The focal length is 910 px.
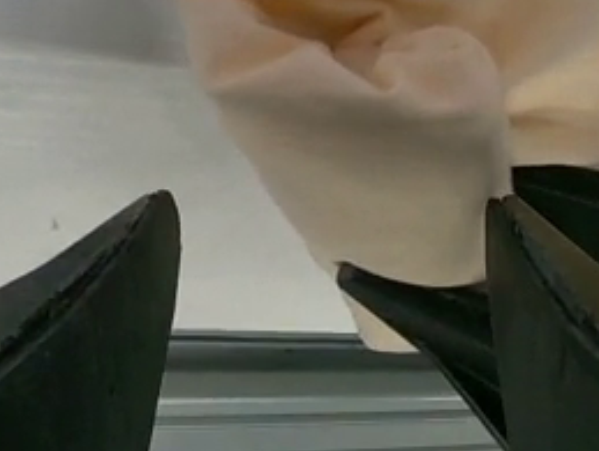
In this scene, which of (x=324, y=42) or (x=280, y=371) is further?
(x=280, y=371)

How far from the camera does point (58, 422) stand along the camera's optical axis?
0.097 metres

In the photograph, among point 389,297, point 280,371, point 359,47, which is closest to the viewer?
point 359,47

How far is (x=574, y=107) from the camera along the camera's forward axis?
17.4cm

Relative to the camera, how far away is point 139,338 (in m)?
0.129

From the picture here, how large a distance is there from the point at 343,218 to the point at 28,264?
3.33 inches

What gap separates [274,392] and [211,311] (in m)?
0.063

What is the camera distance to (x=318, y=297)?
24.6 centimetres

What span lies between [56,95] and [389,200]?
0.214 ft

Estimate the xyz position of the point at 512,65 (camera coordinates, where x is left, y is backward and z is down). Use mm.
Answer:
(-40, -166, -30)

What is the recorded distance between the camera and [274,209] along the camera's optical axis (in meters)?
0.211

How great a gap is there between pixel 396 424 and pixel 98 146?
185mm

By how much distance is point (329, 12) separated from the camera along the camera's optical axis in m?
0.152

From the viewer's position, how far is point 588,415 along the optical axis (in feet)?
0.277

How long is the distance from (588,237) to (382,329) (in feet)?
0.169

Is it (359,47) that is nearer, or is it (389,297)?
(359,47)

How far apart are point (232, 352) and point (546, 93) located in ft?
0.452

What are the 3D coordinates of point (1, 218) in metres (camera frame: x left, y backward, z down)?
(0.063, -0.198, -0.002)

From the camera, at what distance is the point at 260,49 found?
14.4cm

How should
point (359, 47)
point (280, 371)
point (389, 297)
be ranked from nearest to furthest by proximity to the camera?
point (359, 47), point (389, 297), point (280, 371)

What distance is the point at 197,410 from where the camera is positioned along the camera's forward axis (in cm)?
29.2

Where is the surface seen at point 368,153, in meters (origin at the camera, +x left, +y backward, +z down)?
(-0.012, -0.150, -0.012)
